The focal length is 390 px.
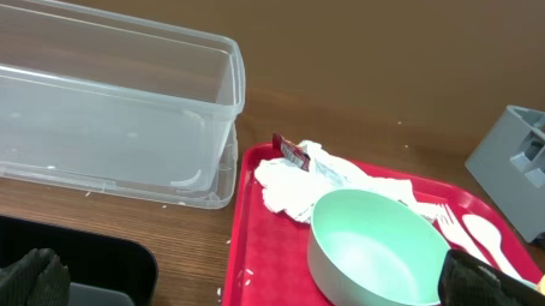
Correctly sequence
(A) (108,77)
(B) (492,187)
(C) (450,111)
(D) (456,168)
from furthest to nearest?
(C) (450,111) → (D) (456,168) → (B) (492,187) → (A) (108,77)

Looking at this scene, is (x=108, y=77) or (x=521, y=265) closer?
(x=521, y=265)

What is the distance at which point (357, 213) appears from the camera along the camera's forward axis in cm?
36.4

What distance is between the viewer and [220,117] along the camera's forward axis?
0.304 meters

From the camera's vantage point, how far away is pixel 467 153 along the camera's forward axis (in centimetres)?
61.7

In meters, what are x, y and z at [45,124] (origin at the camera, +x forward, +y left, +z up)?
(0.305, 0.184, 0.023)

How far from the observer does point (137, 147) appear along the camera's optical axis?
0.330 meters

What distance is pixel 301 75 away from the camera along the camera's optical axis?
0.609 meters

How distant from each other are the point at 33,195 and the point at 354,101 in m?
0.482

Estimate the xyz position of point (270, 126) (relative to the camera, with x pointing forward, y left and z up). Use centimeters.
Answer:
(51.8, 0.3, 3.5)

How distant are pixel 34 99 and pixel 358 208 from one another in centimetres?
28.6

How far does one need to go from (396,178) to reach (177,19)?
369 millimetres

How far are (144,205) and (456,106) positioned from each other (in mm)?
543

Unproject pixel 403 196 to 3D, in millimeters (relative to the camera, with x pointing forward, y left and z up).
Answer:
(449, -147, -48)

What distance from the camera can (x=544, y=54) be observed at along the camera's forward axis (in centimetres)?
62.0

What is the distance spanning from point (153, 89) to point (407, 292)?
0.343 metres

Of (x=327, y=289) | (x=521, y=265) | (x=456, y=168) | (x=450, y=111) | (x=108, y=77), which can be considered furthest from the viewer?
(x=450, y=111)

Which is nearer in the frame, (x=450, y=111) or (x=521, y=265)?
(x=521, y=265)

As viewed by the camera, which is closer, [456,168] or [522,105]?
[456,168]

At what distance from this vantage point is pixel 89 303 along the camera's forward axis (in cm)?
25.5

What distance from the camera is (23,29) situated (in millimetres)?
402

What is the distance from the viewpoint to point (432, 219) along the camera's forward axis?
42.9cm

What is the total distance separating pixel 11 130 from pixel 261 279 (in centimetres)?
23.4
